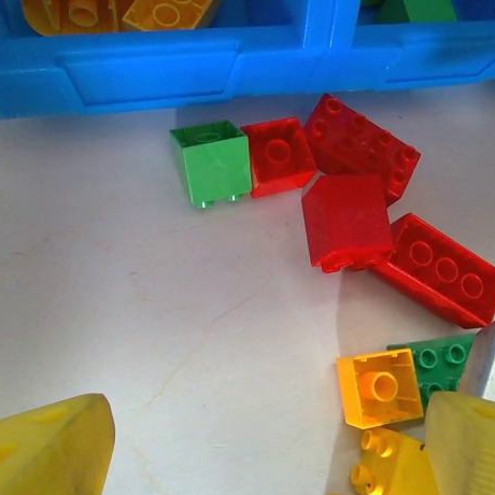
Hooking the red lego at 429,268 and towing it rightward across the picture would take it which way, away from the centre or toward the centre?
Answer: away from the centre
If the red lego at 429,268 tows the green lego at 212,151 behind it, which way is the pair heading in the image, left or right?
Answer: right
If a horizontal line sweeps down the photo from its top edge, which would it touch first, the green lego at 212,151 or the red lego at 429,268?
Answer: the green lego
